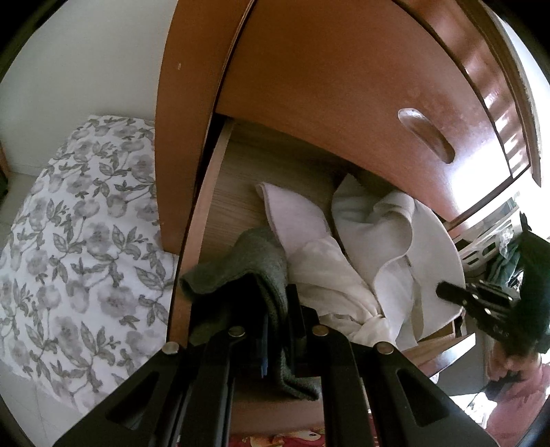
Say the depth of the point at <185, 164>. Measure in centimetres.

17.4 cm

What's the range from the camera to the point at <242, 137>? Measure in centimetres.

24.5 cm

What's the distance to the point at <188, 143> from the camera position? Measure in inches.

6.1 in

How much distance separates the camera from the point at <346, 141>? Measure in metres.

0.155 m

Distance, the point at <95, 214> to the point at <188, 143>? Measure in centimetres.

30.0 cm

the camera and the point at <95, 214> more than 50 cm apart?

nope

